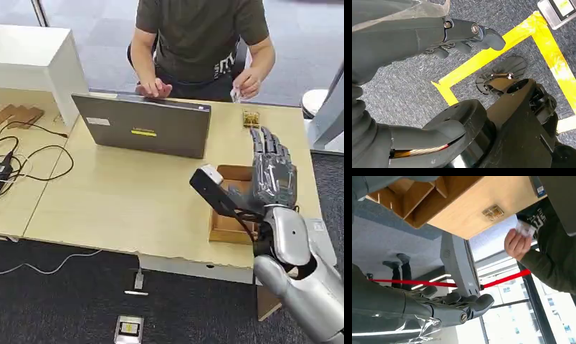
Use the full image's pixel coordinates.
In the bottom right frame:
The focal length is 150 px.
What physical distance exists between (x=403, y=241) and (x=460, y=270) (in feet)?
3.736

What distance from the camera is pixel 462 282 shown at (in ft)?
4.321

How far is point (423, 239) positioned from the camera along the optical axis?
2191 millimetres

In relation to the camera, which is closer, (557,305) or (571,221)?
(571,221)

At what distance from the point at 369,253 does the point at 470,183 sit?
242.0cm

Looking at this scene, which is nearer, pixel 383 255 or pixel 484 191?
pixel 484 191

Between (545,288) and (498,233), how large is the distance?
1515mm

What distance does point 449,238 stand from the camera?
1.484 metres

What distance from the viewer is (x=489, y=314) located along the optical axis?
12.031 ft

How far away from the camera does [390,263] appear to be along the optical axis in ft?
8.756

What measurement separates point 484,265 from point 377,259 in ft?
7.784

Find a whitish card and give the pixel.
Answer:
[524,229]

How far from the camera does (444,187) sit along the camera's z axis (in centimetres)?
26.6

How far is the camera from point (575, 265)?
0.685 metres

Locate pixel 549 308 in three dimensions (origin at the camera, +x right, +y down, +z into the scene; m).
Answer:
(1.617, 0.915, 2.971)

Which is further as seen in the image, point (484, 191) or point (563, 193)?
point (484, 191)

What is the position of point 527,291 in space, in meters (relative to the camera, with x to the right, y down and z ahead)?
(1.291, 0.653, 3.166)

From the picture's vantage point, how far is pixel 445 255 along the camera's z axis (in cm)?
148.7
